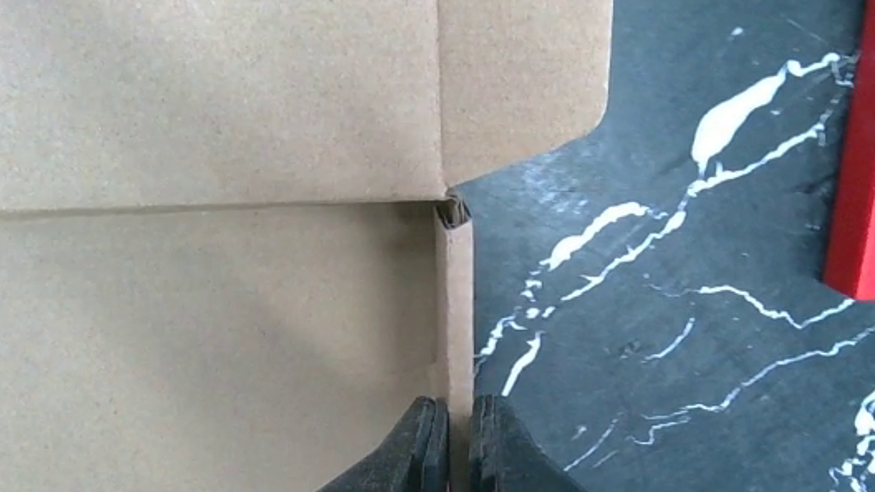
tool tip to the box at x=199, y=328, distance please
Answer:
5.9 centimeters
